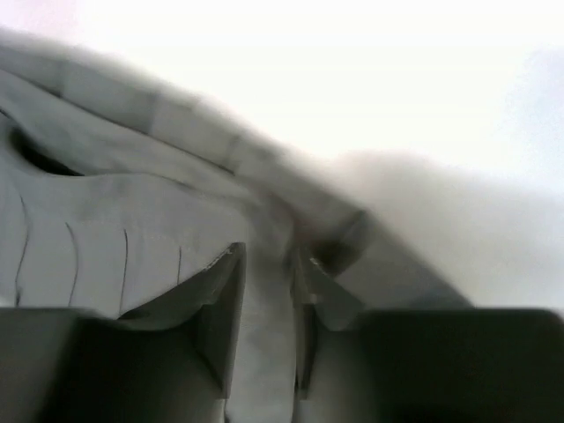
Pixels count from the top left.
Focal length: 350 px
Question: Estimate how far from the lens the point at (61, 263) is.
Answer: 20.8 centimeters.

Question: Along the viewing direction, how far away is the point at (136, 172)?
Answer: 20.3 centimeters.

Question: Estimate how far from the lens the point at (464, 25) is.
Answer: 14.9 centimeters.

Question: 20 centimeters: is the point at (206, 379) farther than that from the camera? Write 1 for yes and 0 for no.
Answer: 0

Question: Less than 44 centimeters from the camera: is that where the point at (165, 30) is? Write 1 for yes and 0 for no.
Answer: 1

